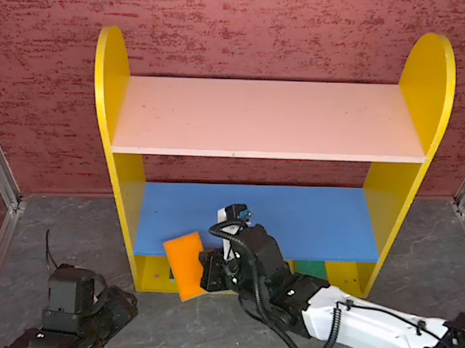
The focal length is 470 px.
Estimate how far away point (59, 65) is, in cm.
98.0
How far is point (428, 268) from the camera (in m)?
1.107
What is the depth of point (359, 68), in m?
0.987
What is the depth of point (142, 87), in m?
0.852
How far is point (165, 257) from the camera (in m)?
0.881
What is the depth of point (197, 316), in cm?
101.5
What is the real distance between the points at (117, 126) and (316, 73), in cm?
45.6
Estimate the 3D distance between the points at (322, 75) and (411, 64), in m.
0.216
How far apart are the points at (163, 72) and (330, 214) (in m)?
0.462
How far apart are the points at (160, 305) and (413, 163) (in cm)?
58.2
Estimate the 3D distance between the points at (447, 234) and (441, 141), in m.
0.553
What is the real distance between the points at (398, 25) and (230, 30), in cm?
32.6
